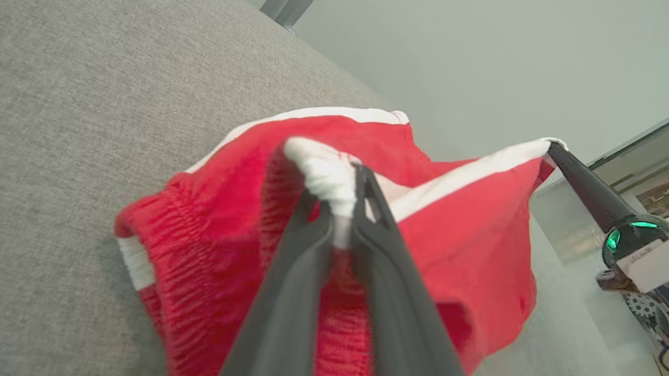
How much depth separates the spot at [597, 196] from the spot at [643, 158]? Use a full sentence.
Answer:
The depth gap between the spot at [597, 196] and the farther spot at [643, 158] is 364.5 cm.
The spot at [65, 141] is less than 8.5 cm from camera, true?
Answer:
no
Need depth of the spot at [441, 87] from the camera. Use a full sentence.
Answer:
The z-distance from the camera to the spot at [441, 87] is 80.0 cm.
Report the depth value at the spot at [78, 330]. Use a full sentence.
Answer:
The distance between the lens and the spot at [78, 330] is 11.2 cm.
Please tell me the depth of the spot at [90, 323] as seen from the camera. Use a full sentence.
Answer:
Relative to the camera, the spot at [90, 323] sits at a depth of 11.5 cm.
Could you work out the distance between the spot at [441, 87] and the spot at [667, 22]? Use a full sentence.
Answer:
A string stretched from the spot at [441, 87] to the spot at [667, 22] would measure 49.0 cm.
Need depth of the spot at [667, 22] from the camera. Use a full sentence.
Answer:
Looking through the camera, the spot at [667, 22] is about 72.1 cm away.
